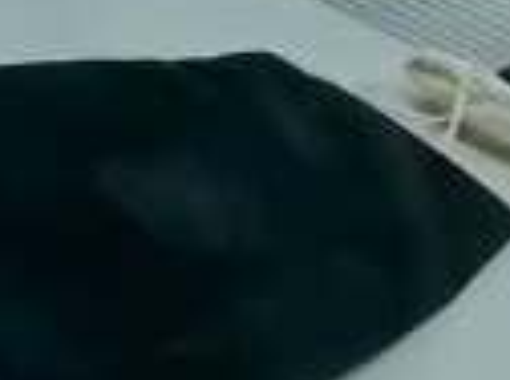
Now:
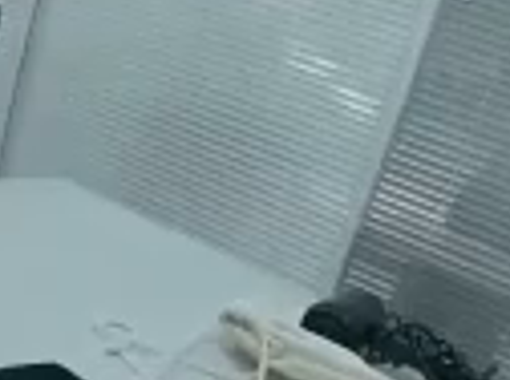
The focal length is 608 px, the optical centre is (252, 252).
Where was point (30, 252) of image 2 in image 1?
[193, 11]
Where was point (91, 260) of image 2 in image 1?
[256, 26]
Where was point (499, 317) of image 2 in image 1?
out of view
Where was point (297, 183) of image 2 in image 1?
[451, 10]
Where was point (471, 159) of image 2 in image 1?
out of view
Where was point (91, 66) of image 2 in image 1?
out of view
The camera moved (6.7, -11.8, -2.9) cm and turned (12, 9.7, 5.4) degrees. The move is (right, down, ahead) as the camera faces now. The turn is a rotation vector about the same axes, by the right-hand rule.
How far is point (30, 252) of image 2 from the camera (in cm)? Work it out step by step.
Same point in image 1: (193, 11)
Lens distortion: too large to triangulate
Depth ≈ 70.2 cm
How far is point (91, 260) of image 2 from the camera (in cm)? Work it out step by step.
Same point in image 1: (256, 26)
Lens distortion: too large to triangulate
Depth ≈ 73.5 cm
